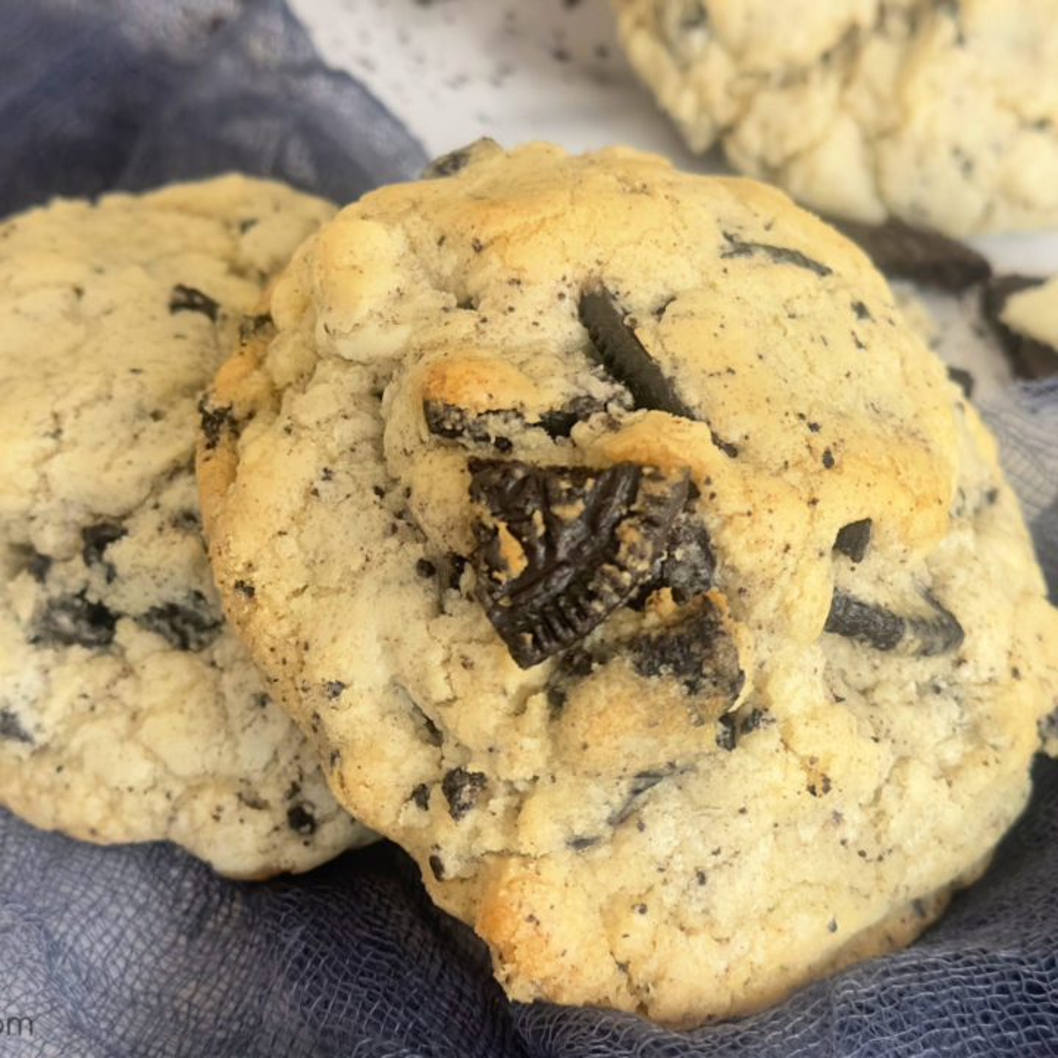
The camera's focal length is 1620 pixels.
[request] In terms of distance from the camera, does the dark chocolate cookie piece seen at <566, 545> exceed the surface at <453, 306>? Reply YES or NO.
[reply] NO
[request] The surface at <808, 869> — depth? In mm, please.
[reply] 166 mm
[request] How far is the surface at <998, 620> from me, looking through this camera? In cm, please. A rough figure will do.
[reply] 18 cm
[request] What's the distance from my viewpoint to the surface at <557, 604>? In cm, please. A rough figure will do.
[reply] 15 cm
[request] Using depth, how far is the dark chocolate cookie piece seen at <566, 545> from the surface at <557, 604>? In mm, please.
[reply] 6 mm
